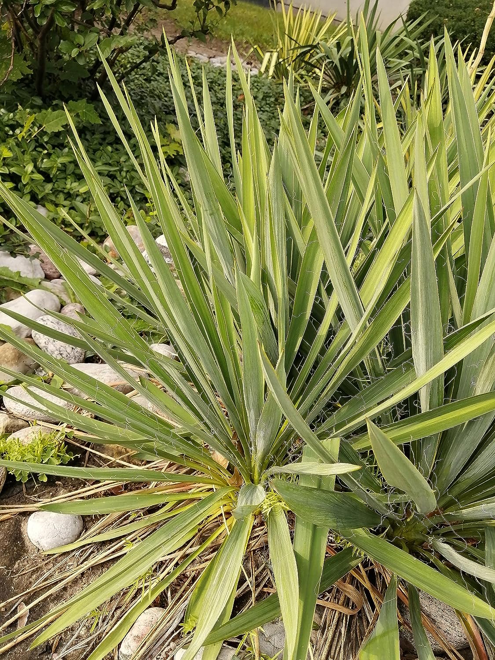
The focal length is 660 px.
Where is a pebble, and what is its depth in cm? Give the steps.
Location: (105, 377)
Opposite edges: (74, 368), (137, 379)
Apparent size = √((137 − 74)² + (379 − 368)²) = 64 px
Actual size ≈ 11.0 cm
Depth = focal length × actual size ÷ apparent size = 660 × 11.0 ÷ 64 = 113.4 cm
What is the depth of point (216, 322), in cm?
82.3
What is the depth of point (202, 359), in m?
0.79
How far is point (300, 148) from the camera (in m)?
0.70
